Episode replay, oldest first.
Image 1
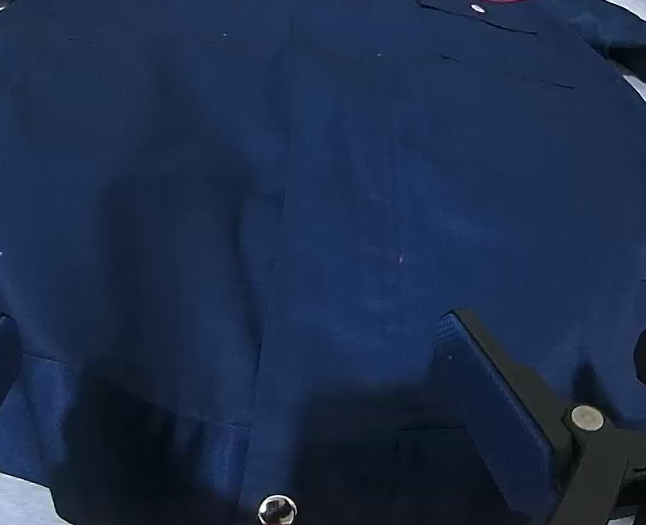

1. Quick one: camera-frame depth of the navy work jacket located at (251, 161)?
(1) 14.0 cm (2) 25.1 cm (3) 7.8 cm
2
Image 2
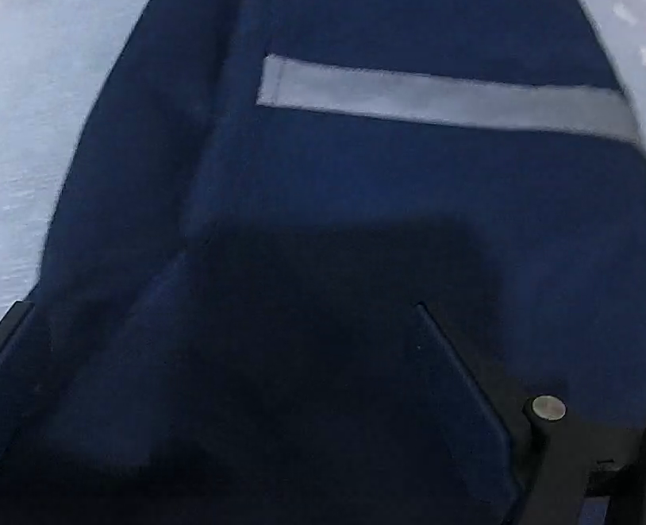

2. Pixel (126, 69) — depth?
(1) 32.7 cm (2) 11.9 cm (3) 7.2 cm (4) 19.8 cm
4
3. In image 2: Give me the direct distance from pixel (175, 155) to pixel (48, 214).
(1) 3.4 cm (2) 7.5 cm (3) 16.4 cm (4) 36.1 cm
2
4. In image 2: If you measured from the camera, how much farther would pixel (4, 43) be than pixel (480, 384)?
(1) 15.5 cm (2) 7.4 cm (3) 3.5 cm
1
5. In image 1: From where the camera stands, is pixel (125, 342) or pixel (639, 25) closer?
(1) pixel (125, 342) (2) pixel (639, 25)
1
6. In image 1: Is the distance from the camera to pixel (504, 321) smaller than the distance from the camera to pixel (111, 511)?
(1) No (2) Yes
1
